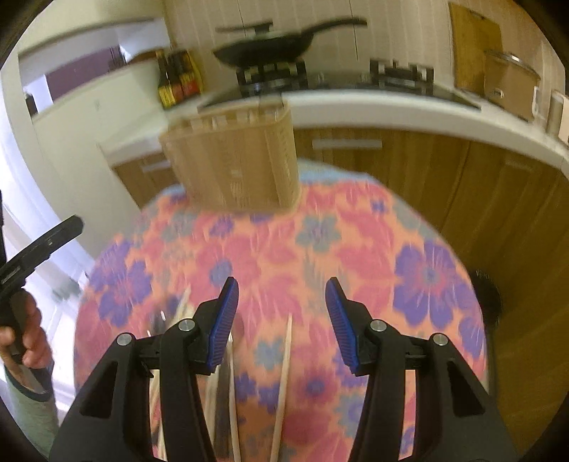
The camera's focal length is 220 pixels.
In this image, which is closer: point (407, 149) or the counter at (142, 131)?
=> Point (407, 149), by the look of it.
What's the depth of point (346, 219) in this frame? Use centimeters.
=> The camera is 28.8 centimeters from point (346, 219).
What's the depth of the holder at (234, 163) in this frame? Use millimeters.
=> Looks like 255 millimeters.
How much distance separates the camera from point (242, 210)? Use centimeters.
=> Approximately 32.1 centimeters.
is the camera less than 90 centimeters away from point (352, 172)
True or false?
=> True.
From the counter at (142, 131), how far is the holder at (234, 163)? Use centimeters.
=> My estimate is 48.8 centimeters.
